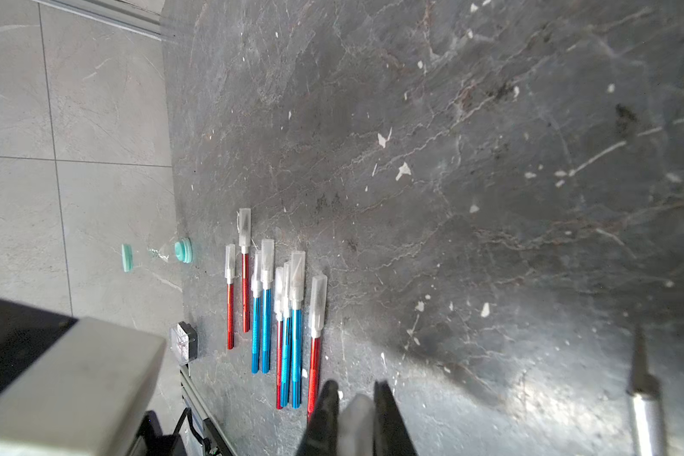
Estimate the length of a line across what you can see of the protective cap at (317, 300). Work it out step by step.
Real size ≈ 5.0 cm
Opposite edges: (314, 338), (320, 274)
Apparent size = √((320 − 314)² + (338 − 274)²) = 64 px
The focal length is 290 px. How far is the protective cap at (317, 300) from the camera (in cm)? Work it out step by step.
Depth = focal length × real size / apparent size = 290 × 5.0 / 64 = 22.7 cm
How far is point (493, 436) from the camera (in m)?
0.140
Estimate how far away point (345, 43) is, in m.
0.194
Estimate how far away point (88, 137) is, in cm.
56.6
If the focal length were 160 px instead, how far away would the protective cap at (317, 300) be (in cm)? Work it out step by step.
Depth = focal length × real size / apparent size = 160 × 5.0 / 64 = 12.5 cm
